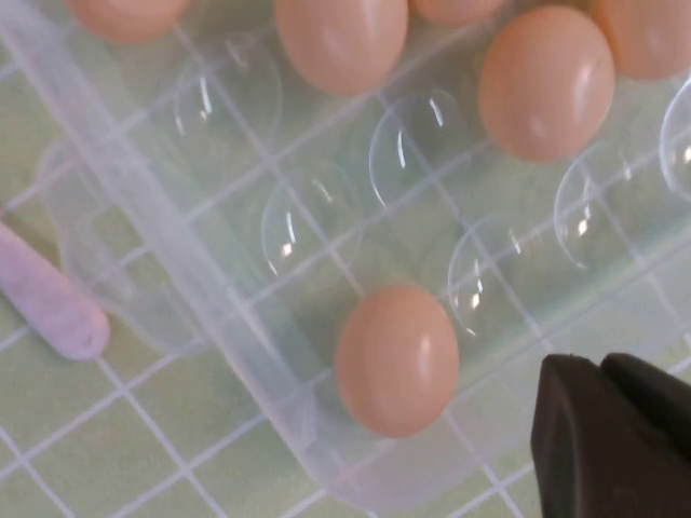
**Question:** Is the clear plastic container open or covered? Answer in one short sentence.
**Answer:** The container is open, with no lid over its contents.

**Question:** What depth would a depth sensor at the camera report for the lone egg at 396,359? Round it. Reply in plain English.
**Answer:** It's roughly 0.22 m from the lens.

**Question:** Depth estimate for point 624,65, please. Round it. Reply in plain English.
**Answer:** Somewhere near 0.23 m.

**Question:** What's the camera depth reading for the point at 48,303? Round it. Reply in plain English.
**Answer:** It's about 0.24 m away.

**Question:** I'm checking: point 104,387 further than 0.11 m from the camera? Write 1 for yes and 0 for no.
**Answer:** 1

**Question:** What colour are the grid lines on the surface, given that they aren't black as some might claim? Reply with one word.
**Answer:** White

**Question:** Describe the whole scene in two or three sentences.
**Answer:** A clear plastic container with round hollows holds several brown eggs, with one sitting apart from the rest near a corner and several hollows left empty. It rests on a greenish surface marked with pale grid lines. A pink rod-like object with a rounded end lies to the left, and dark gripper fingers show at the lower right.

